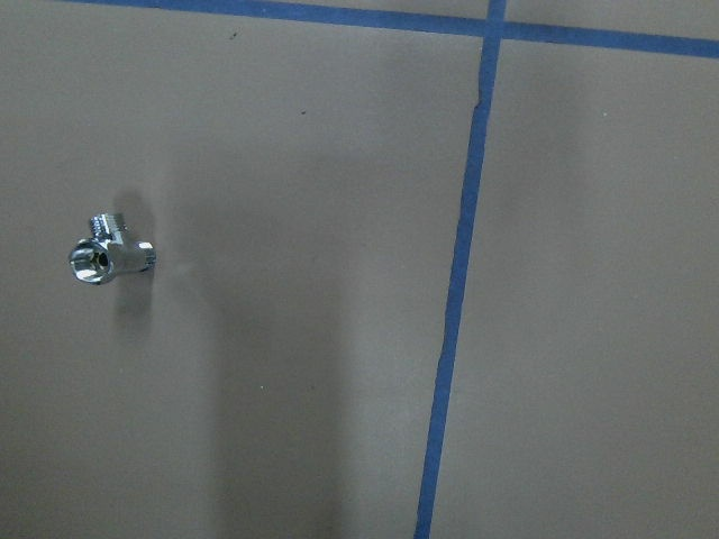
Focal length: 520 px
From the lens, pixel x=446, y=139 is about thirty-two centimetres away.
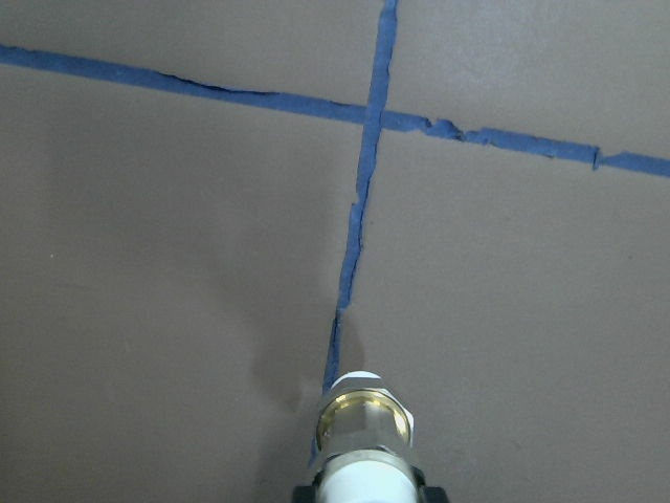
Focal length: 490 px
From the lens, pixel x=253, y=333 is about twenty-six centimetres away.
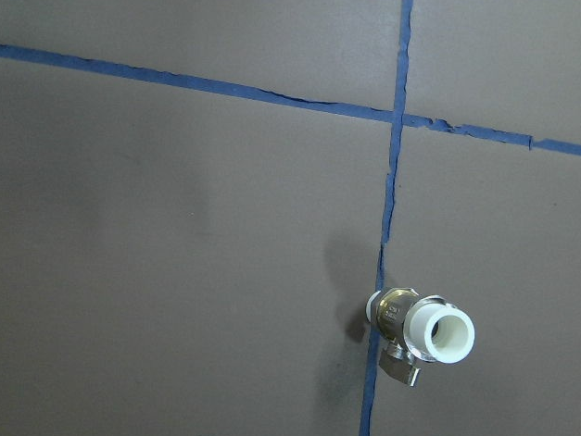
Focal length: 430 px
From the lens, pixel x=540, y=273 is about thirty-seven centimetres away.
